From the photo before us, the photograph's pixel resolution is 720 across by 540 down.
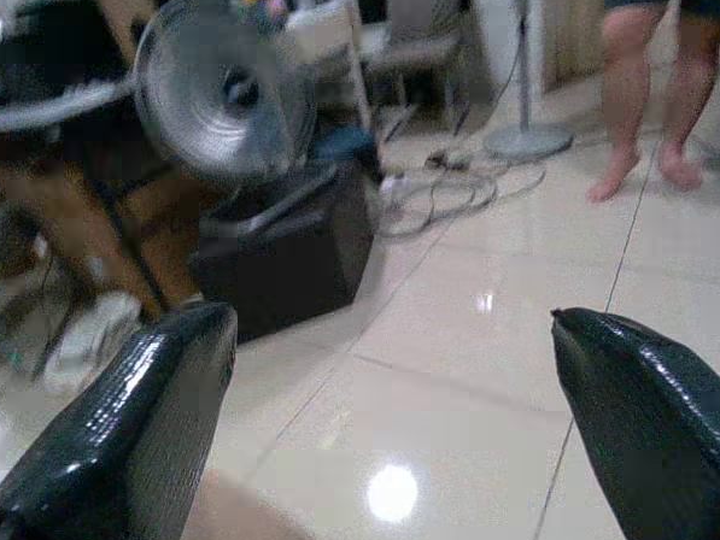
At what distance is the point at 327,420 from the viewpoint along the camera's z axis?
1042 millimetres

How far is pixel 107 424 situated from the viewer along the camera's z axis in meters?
0.062

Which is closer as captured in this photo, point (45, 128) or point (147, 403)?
point (147, 403)

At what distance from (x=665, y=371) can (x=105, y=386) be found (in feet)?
0.258

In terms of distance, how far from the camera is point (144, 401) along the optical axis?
66 mm

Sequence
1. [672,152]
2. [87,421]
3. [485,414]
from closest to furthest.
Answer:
1. [87,421]
2. [485,414]
3. [672,152]

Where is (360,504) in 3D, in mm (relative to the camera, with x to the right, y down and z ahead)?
(0, 425, 890)

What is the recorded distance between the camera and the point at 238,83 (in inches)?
44.40

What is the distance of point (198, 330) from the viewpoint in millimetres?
80

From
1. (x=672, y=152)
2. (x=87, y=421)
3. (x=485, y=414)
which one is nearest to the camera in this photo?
(x=87, y=421)

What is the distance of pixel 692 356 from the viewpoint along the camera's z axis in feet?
0.240

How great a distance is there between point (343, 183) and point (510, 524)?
2.892 feet

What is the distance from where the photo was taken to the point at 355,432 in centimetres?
100.4

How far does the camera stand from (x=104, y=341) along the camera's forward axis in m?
1.323

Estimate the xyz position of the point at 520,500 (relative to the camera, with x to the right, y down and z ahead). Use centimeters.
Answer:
(27.5, 39.6, 84.3)

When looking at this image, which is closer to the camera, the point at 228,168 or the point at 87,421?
the point at 87,421

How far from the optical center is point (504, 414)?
971 mm

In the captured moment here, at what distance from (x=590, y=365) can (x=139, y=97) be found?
1.157 metres

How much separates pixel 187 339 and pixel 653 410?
2.72 inches

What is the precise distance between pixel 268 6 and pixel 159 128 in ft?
2.173

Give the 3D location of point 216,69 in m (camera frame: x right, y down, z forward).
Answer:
(-0.324, -0.453, 1.119)

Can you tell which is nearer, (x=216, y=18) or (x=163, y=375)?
(x=163, y=375)

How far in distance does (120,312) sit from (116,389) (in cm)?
145.0
